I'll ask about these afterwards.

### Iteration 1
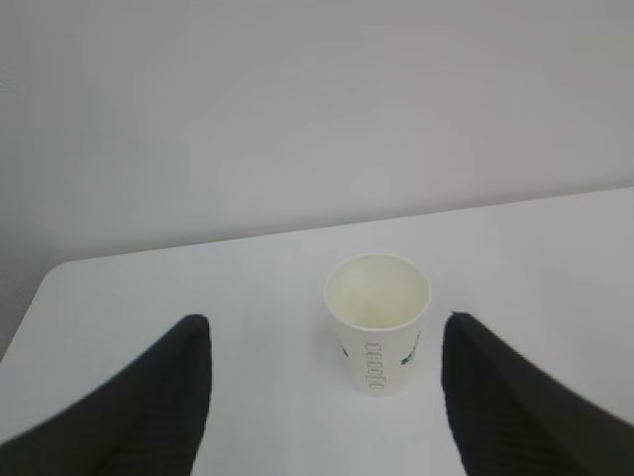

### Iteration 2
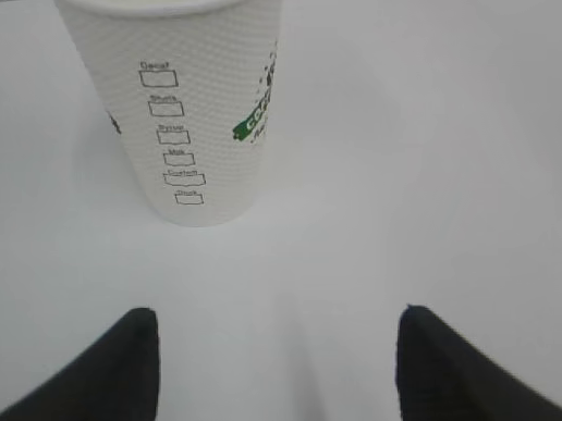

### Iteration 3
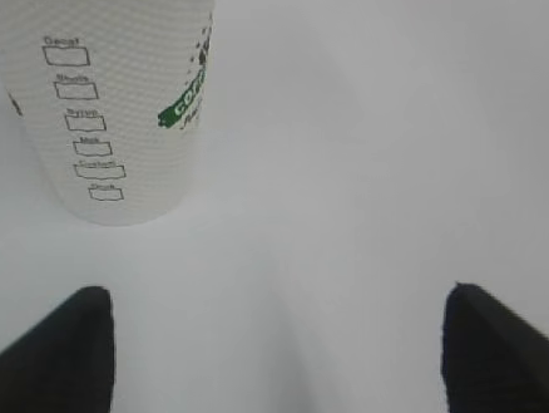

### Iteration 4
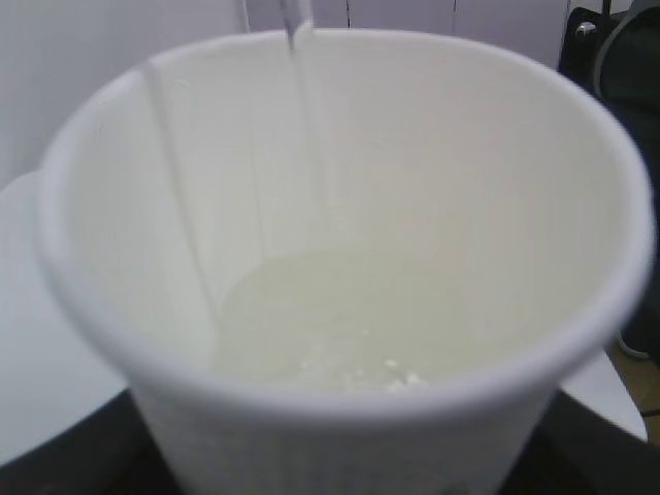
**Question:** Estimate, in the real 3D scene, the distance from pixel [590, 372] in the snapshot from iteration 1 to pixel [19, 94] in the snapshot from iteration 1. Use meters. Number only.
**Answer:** 0.626

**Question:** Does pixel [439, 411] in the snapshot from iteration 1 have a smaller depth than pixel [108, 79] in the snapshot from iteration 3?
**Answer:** no

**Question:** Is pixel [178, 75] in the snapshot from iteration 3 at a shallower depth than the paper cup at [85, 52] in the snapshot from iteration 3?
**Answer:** no

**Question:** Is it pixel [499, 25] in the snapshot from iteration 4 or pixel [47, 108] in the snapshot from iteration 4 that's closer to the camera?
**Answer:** pixel [47, 108] in the snapshot from iteration 4

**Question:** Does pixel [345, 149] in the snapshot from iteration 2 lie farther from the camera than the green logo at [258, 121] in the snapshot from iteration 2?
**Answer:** yes

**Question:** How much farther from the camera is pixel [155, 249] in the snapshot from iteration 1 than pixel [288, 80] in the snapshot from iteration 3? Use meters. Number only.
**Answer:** 0.358

